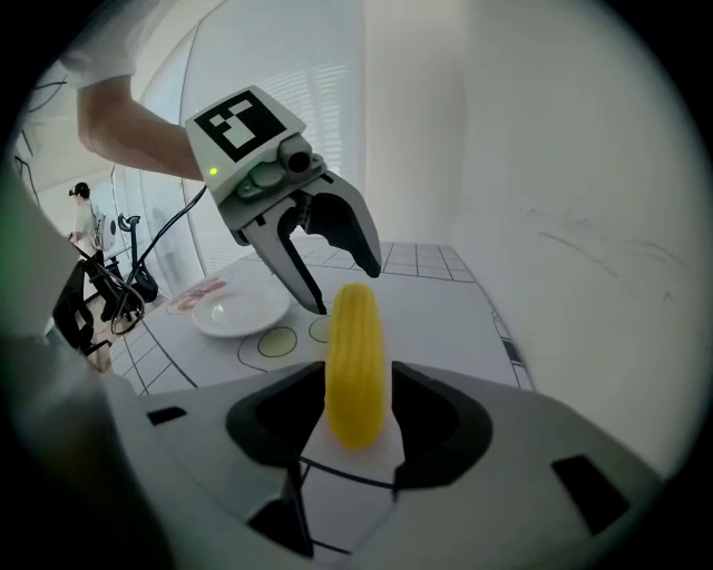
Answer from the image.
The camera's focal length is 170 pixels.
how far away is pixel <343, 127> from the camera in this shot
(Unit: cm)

39.8 centimetres

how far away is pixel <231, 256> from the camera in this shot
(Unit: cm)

76.7 centimetres

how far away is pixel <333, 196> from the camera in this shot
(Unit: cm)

14.6 centimetres

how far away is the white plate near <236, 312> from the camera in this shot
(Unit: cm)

21.5 centimetres

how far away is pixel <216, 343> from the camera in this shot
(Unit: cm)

16.8 centimetres

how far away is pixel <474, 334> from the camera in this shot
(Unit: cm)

17.6 centimetres

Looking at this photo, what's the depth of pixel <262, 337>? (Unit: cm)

18.1 centimetres

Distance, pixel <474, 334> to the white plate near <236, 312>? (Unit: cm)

32.2 centimetres

